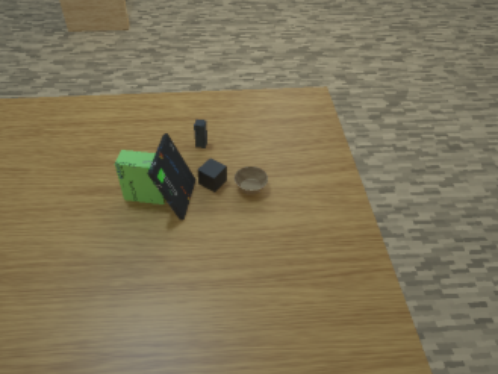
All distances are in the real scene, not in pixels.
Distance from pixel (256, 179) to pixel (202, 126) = 195 mm
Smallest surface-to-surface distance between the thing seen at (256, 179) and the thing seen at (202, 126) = 143 mm
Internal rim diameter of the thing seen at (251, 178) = 78 mm
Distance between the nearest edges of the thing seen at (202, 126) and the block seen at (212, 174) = 92 mm
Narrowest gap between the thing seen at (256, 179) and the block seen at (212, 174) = 22 mm
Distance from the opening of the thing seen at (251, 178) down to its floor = 28 mm
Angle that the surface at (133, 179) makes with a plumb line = 0°
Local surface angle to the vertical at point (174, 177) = 22°
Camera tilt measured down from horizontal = 46°
